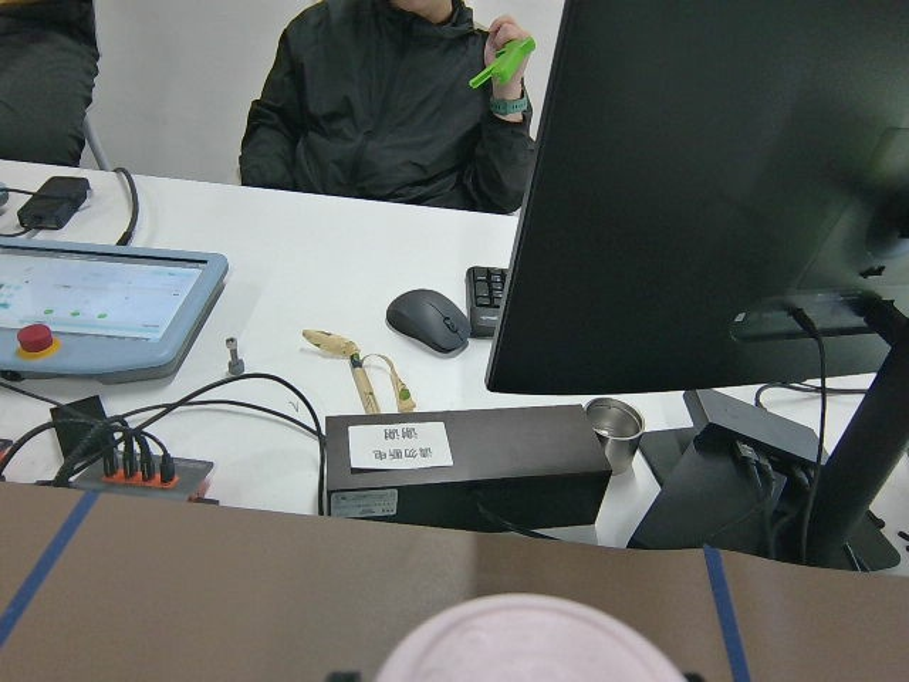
Q: Which is safer from a crop that removes the bottom part of the photo, the mouse or the monitor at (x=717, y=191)?
A: the monitor
Q: If this photo were rotated 180 degrees, which would then sit nearer the top edge, the monitor or the mouse?
A: the mouse
Q: If the camera faces along -z, as in OpenGL, which would have the smaller z coordinate, the mouse or the monitor?
A: the mouse
Q: If the monitor slides left in the image, does the sideways gap between it and the mouse get smaller?
A: yes
Q: Using a heat-style depth colormap where near is light and far is dark, would the monitor or the mouse be the lighter patch? Answer the mouse or the monitor.
A: the monitor
Q: To slide the mouse toward the monitor, which way should I push it, right or left, from the camera's view?
A: right
